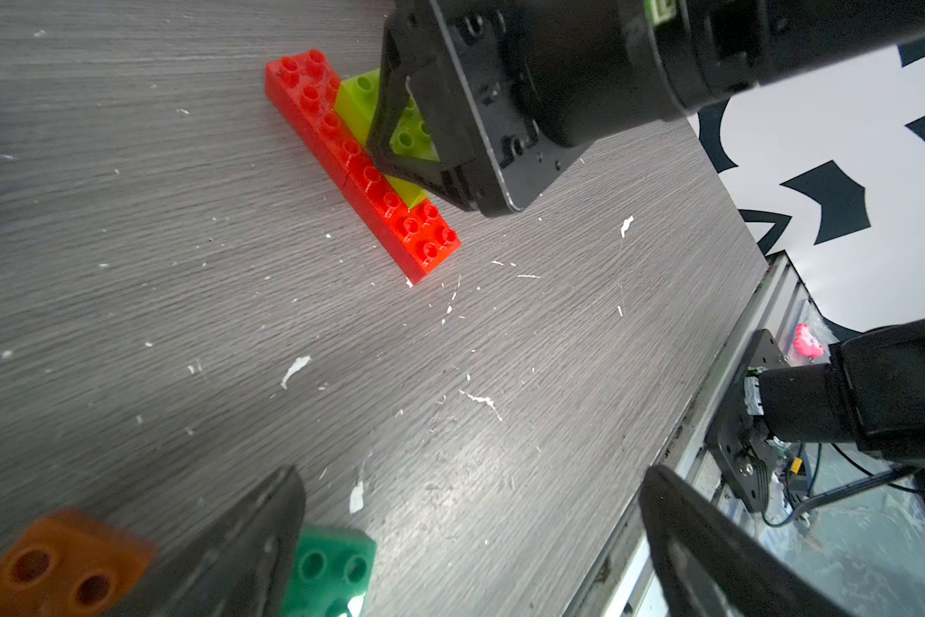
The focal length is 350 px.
**From the gripper, is the orange brick at (x=58, y=564) toward the left or right edge of the image?**
Left.

**Assume the dark green brick at (x=334, y=564) stays where it is. Does the gripper need to move right to align with it? Answer yes or no.**
No.

**Hey, if I want the gripper to keep clear of the orange brick at (x=58, y=564), should it head down or up in the picture?**
Up.

